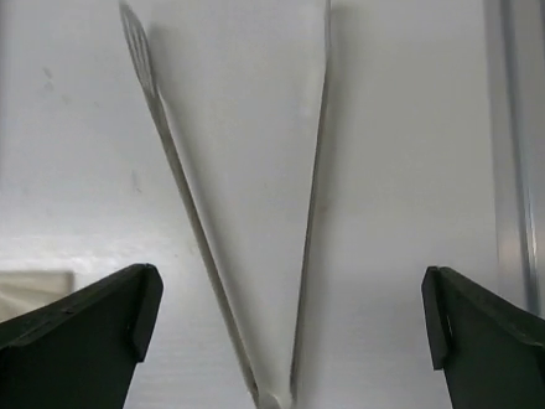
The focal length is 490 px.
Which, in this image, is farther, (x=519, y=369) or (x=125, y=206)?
(x=125, y=206)

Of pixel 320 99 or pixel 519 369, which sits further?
pixel 320 99

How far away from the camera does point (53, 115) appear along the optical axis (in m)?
0.315

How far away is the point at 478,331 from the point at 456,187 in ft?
0.683

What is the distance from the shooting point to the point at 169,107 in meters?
0.312

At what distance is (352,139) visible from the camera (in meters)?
0.304

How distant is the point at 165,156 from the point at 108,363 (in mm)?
200

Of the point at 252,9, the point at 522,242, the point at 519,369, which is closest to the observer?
the point at 519,369

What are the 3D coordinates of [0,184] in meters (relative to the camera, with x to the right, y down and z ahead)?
(-0.168, -0.013, 0.312)

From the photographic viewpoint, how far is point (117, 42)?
319mm

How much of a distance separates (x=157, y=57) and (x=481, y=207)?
225mm

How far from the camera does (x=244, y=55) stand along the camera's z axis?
12.33 inches

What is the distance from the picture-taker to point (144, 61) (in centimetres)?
31.6

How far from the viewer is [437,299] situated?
14.0 centimetres

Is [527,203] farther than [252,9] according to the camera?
No

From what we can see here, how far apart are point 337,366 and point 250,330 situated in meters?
0.057

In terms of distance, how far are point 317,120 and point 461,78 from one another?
0.096 meters

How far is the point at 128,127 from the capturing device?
1.024ft

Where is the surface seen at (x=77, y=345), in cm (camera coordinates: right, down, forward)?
(-4.2, 3.0, 10.7)

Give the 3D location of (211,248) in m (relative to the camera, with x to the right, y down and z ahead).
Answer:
(-0.037, 0.027, 0.302)

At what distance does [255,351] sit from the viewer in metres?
0.294

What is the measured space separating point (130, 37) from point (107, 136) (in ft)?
0.215

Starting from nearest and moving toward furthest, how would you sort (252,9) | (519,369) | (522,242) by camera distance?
(519,369) → (522,242) → (252,9)
